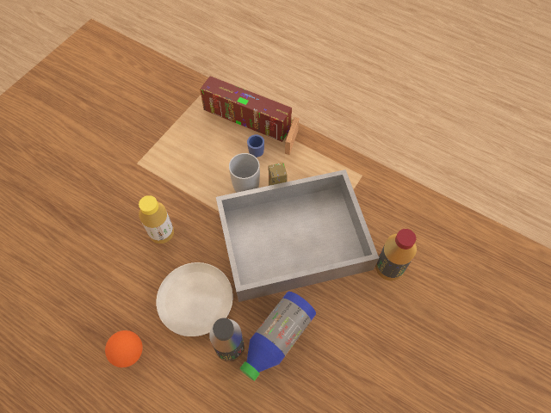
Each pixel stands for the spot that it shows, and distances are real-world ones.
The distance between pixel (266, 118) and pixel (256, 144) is 6 cm.
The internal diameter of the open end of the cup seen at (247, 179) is 5 cm.
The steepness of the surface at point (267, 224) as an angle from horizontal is 0°.
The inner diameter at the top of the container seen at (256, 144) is 3 cm.
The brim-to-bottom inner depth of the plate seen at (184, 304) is 1 cm.
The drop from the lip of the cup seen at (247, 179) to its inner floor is 6 cm.
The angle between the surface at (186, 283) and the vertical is 90°.
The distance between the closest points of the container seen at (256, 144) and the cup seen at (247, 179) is 4 cm.
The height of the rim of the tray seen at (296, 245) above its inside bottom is 5 cm.
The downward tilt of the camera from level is 61°.
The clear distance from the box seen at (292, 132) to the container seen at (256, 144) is 4 cm.
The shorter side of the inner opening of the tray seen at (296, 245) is 17 cm.
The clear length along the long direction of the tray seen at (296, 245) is 23 cm.
